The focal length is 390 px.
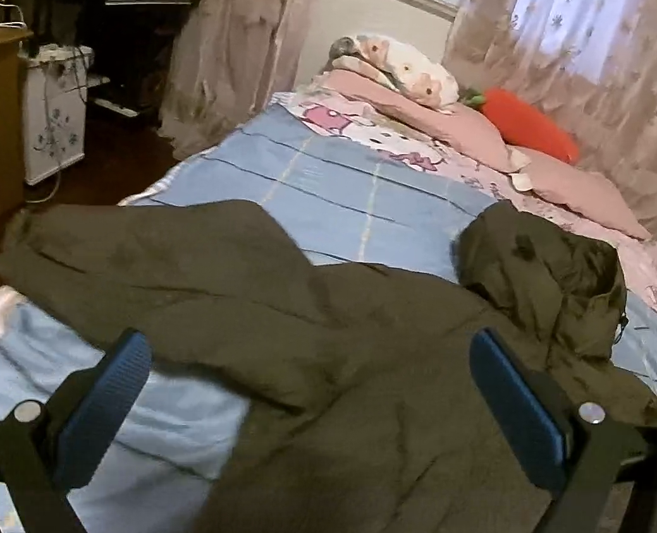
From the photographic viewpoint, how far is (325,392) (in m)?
0.297

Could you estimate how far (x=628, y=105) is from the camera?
3.930 feet

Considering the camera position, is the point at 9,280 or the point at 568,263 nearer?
the point at 9,280

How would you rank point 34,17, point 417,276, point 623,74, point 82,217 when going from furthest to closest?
point 623,74 > point 34,17 > point 417,276 > point 82,217

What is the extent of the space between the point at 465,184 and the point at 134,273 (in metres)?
0.741

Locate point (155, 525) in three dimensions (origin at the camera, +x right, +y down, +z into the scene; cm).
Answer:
(-11.0, 17.8, 19.9)

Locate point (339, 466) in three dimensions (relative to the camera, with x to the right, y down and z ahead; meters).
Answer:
(0.009, 0.145, 0.255)

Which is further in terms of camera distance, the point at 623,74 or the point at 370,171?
the point at 623,74

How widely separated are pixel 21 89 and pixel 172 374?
42.36 inches

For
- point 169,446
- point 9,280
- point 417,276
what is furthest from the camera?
point 417,276

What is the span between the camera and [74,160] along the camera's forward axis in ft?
3.837

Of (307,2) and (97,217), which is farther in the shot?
(307,2)

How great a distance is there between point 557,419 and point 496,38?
1573mm

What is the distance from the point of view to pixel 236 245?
35.0 centimetres

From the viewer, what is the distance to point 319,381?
0.293 m

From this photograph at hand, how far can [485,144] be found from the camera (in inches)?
45.73

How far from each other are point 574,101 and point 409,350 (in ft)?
4.922

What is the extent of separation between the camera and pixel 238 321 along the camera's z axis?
0.294 m

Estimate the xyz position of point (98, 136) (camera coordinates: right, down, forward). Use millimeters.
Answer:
(-993, -540, 1399)

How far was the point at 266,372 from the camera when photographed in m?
0.270

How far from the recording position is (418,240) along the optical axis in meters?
0.611

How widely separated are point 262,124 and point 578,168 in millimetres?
1414

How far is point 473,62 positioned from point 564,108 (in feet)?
1.466
